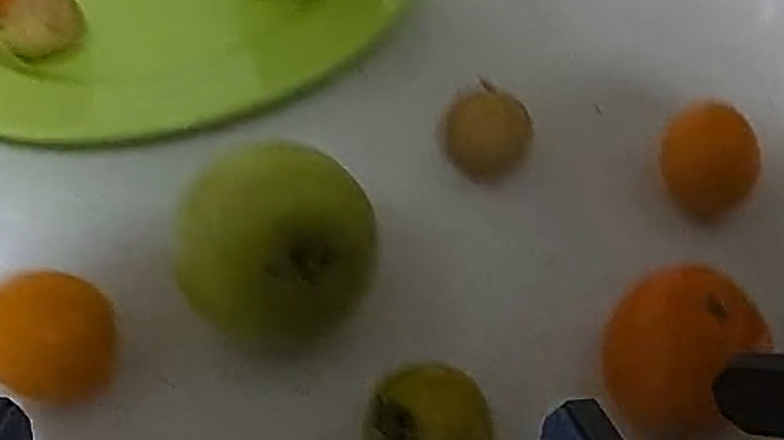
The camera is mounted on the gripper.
Q1. If the orange located at (43, 334) were nudged slightly to the right from the camera's view, would the orange located at (43, 334) and the brown round fruit located at (489, 132) end up closer together or further apart?
a. closer together
b. further apart
A1. a.

Q2. Would the orange located at (43, 334) be cut away before the middle if you cropped the photo bit by bit from its left side?
a. yes
b. no
A2. a.

